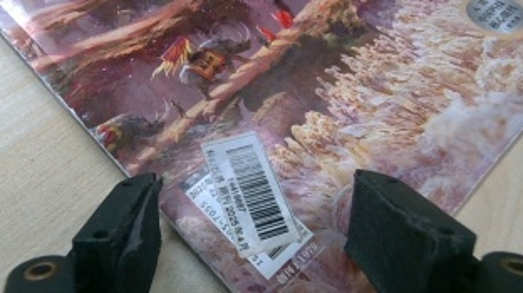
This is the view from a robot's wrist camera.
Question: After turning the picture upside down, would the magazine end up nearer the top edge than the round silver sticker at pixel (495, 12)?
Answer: yes

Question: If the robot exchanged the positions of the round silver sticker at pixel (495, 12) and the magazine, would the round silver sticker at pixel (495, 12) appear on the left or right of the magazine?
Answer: left

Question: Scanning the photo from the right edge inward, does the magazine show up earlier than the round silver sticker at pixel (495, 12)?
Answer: no

